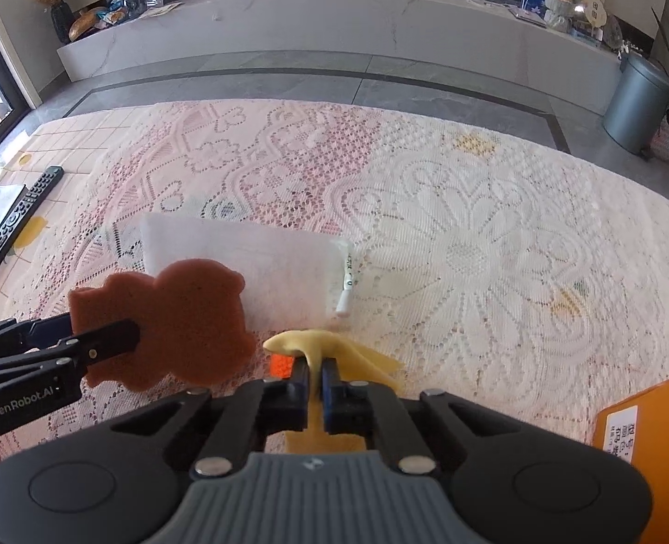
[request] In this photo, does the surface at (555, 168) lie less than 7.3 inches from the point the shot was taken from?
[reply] no
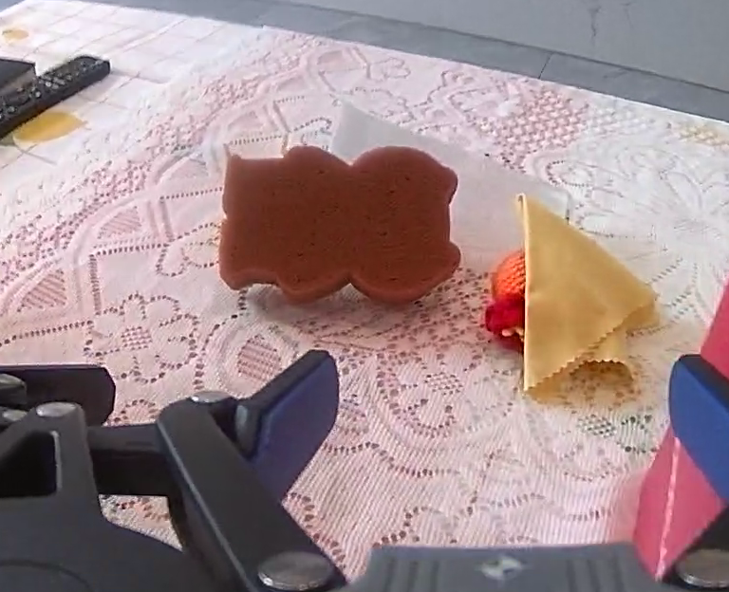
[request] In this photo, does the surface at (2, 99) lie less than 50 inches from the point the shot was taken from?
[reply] yes
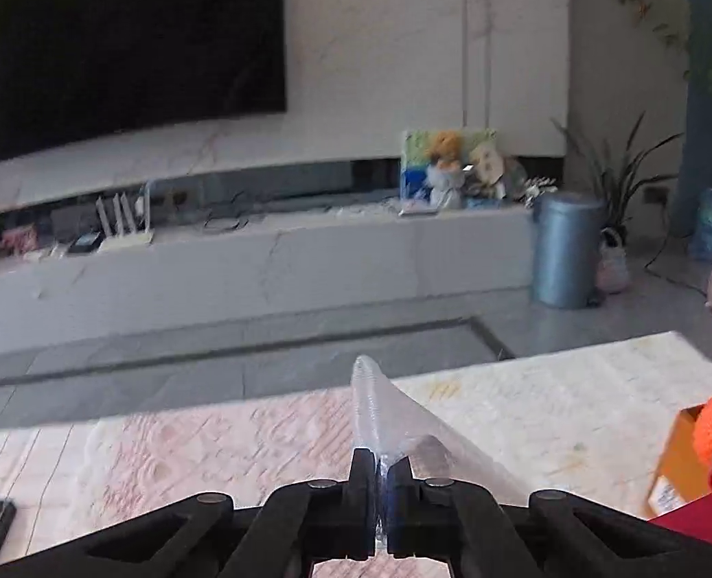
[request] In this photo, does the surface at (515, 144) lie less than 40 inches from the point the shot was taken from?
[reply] no
